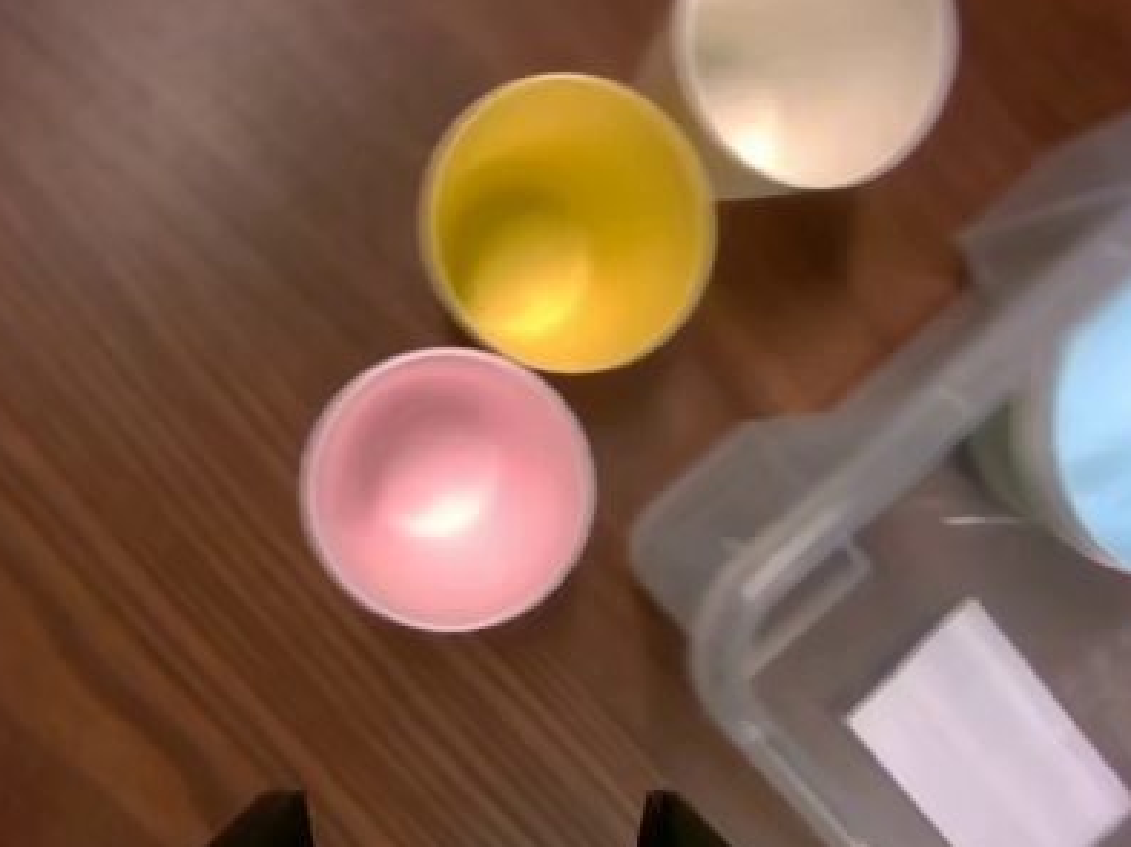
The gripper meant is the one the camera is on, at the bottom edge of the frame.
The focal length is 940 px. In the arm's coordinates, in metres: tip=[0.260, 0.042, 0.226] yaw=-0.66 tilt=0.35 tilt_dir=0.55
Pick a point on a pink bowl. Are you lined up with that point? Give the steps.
Pink bowl: pixel (443, 463)
Where the gripper would land: (391, 515)
Error right in the picture: about 0.019 m
Error up in the picture: about 0.018 m
Picture right, in the arm's axes = (cos(yaw), sin(yaw)) = (cos(-0.66), sin(-0.66)) = (0.790, -0.613)
Picture up, in the arm's axes = (-sin(yaw), cos(yaw)) = (0.613, 0.790)
Move = error right * picture right + error up * picture up = 0.019 * (0.790, -0.613) + 0.018 * (0.613, 0.790) = (0.026, 0.003) m
New position = tip + move = (0.260, 0.042) + (0.026, 0.003) = (0.286, 0.045) m
Length of the move = sqrt(0.026^2 + 0.003^2) = 0.026 m
Lined up (within 0.02 m)? 0.026 >= 0.02, so no
